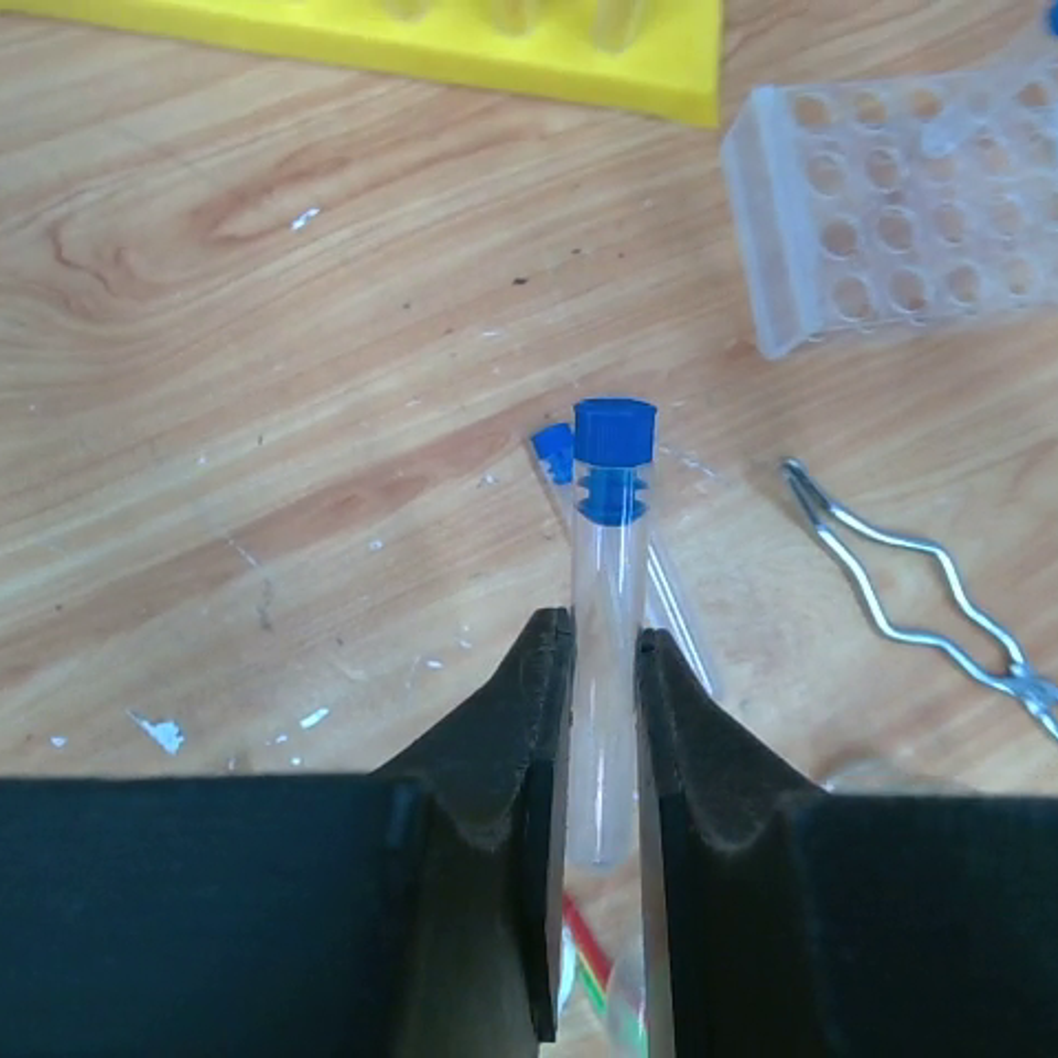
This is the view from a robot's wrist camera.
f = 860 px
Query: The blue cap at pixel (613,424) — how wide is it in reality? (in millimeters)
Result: 12 mm.
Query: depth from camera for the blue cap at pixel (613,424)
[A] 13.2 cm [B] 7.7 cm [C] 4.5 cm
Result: A
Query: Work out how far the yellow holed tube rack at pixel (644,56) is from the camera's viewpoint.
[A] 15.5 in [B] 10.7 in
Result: B
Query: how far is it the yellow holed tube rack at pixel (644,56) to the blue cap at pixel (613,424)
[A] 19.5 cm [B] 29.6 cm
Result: A
